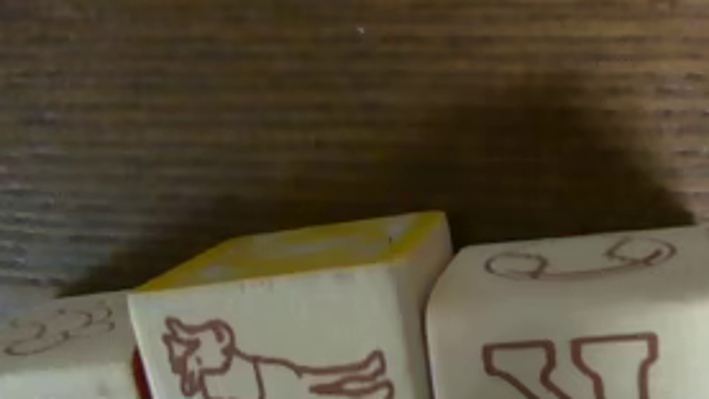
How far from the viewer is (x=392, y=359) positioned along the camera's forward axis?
0.081 m

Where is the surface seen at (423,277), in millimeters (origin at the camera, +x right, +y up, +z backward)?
(7, -8, -86)

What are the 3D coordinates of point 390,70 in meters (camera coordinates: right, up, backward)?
(0.005, 0.016, -0.108)

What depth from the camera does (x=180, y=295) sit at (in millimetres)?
86

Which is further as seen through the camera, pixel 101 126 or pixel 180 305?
pixel 101 126

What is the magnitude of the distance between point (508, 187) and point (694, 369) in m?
0.039

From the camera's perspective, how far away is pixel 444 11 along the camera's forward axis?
0.345ft

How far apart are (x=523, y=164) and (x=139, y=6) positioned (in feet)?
0.177

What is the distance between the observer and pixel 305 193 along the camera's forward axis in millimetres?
114

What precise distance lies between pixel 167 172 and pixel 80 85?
1.6 centimetres

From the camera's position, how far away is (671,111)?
0.099 meters

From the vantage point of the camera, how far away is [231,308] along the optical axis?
0.084m

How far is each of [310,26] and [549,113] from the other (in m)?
0.032

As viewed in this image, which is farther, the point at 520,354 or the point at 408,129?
the point at 408,129

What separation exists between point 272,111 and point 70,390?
43mm

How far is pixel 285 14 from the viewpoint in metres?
0.110

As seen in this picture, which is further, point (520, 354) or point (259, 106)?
point (259, 106)

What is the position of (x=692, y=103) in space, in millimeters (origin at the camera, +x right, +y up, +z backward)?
(41, 12, -98)

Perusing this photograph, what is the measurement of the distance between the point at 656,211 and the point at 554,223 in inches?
0.51

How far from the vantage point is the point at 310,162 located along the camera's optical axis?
0.113 meters

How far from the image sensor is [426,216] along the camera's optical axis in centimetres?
10.6
